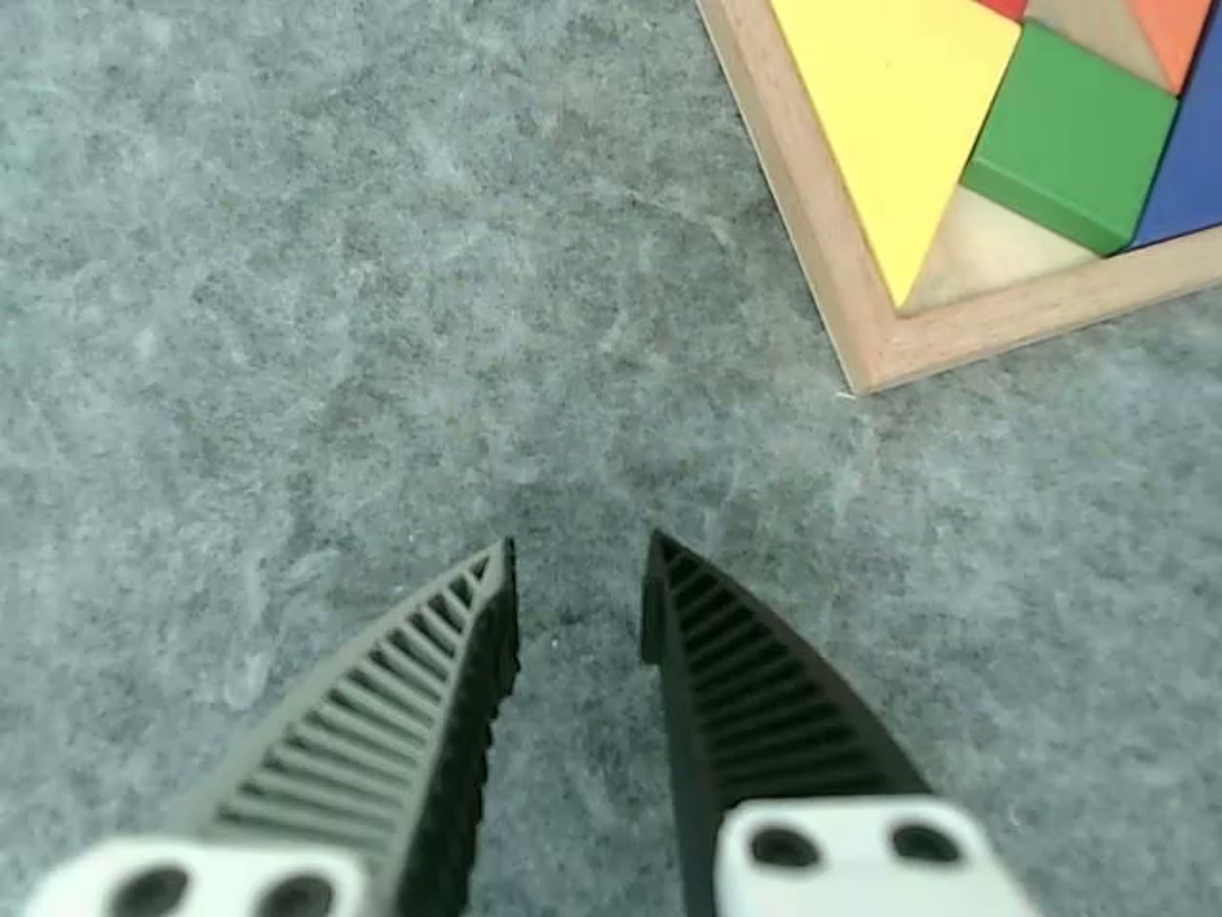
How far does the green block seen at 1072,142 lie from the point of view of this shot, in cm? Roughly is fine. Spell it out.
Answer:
seventeen centimetres
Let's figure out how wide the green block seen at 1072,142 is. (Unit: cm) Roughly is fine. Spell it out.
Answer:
three centimetres
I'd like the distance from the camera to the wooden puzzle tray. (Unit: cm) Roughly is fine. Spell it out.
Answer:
sixteen centimetres
